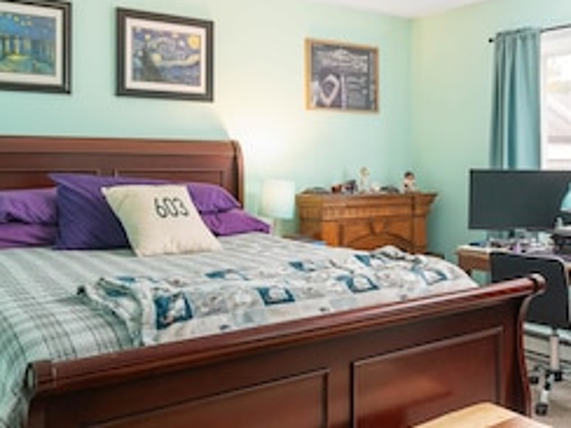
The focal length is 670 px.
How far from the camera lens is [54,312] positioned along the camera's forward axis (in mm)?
2047

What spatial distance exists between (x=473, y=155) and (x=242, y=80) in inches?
69.9

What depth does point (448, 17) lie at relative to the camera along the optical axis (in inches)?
198

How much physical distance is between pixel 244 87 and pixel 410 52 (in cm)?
162

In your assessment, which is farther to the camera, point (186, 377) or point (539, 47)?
point (539, 47)

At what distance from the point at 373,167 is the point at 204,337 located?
363 centimetres

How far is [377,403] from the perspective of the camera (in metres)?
2.20

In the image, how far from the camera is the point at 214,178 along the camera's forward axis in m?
4.35

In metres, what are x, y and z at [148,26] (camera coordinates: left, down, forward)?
(0.84, -1.17, 4.14)

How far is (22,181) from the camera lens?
3.77 m

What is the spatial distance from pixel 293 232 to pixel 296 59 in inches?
48.7

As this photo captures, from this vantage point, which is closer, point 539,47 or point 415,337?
point 415,337

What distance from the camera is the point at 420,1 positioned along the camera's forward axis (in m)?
4.78

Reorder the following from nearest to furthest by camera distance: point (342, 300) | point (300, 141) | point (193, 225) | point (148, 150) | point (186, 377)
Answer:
point (186, 377), point (342, 300), point (193, 225), point (148, 150), point (300, 141)

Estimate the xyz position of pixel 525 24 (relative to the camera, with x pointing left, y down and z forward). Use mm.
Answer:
(-1651, -1305, 4404)

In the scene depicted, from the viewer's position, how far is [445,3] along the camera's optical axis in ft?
15.9

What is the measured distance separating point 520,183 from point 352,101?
61.4 inches

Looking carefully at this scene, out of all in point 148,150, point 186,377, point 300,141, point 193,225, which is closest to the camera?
point 186,377

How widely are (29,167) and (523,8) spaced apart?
3.30 metres

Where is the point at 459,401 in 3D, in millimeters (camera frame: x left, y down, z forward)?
(-616, 644, 2403)

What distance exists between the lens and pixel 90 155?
3.94m

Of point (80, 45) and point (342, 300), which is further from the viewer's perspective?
point (80, 45)

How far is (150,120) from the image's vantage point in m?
4.22
